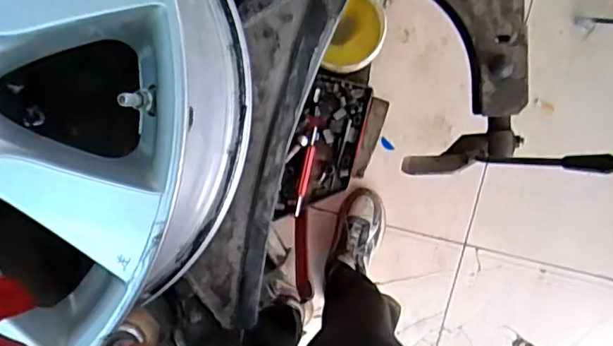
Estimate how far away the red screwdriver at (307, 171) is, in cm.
80.3
